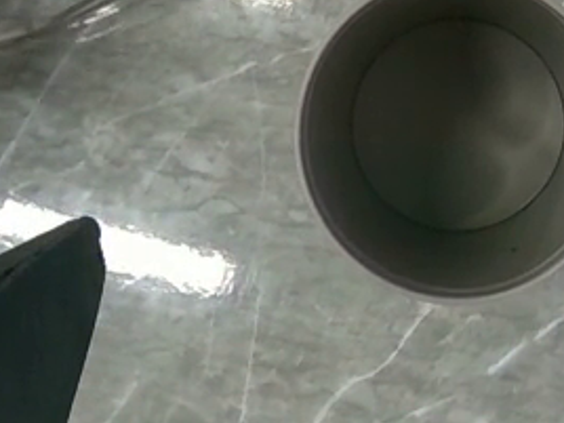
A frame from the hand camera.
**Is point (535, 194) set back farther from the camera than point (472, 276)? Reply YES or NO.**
YES

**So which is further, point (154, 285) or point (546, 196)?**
point (154, 285)

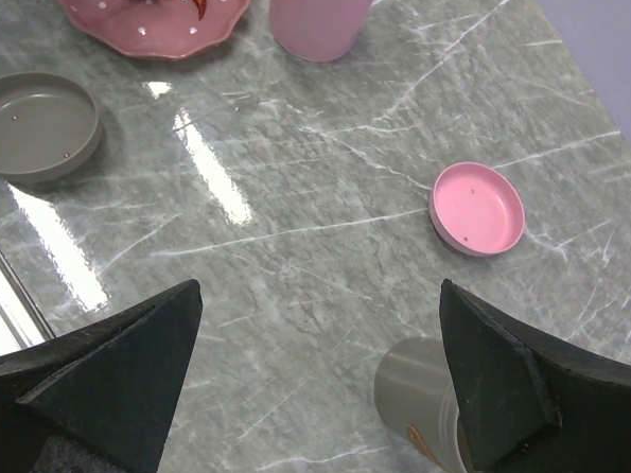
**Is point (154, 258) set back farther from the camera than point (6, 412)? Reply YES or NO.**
YES

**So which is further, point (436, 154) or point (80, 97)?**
point (436, 154)

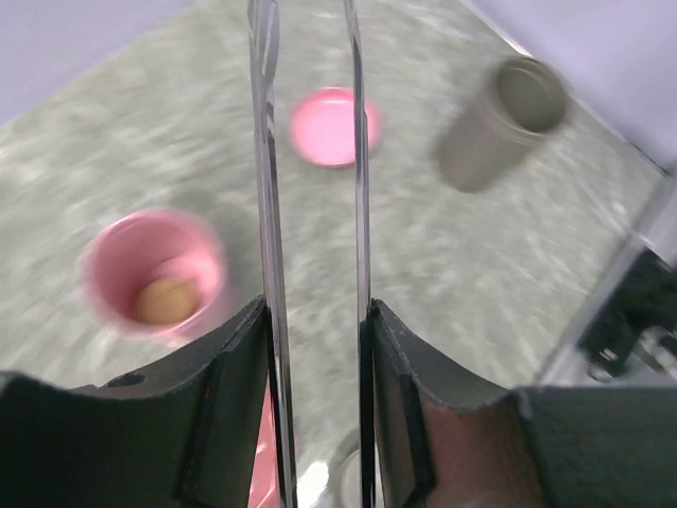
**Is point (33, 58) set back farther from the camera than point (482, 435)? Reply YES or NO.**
YES

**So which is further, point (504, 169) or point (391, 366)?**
point (504, 169)

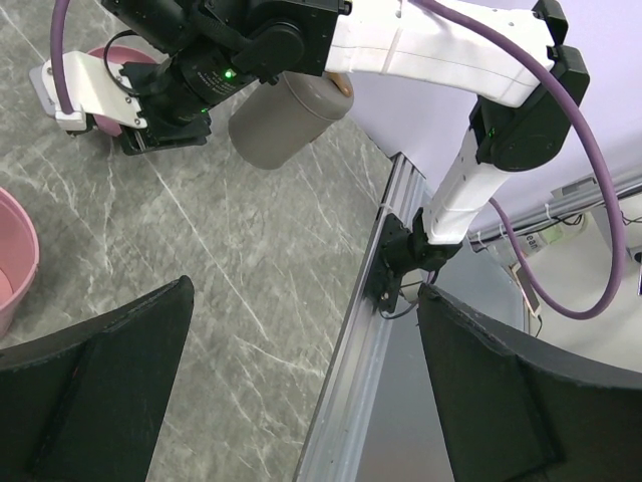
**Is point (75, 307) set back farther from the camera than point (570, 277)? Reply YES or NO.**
NO

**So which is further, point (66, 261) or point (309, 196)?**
point (309, 196)

